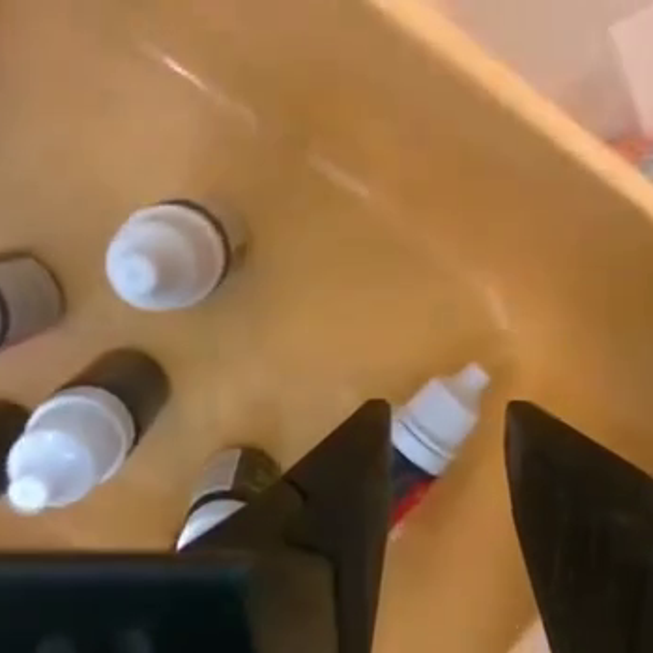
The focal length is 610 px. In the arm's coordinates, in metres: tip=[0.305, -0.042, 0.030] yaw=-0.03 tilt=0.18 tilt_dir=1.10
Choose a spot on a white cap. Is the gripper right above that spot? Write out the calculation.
White cap: at (449, 397)
Where the gripper would land: (434, 393)
Error right in the image ≈ 0.004 m
Error up in the image ≈ -0.001 m
Image right, in the arm's axes = (cos(yaw), sin(yaw)) = (cos(-0.03), sin(-0.03)) = (1.000, -0.030)
Image up, in the arm's axes = (-sin(yaw), cos(yaw)) = (0.030, 1.000)
Move = error right · image right + error up · image up = 0.004 · (1.000, -0.030) + (-0.001) · (0.030, 1.000) = (0.004, -0.001) m
Goal = tip + move = (0.305, -0.042) + (0.004, -0.001) = (0.309, -0.043) m
Distance to move = √(0.004² + (-0.001)²) = 0.004 m
Lined up (within 0.02 m)? 0.004 < 0.02, so yes
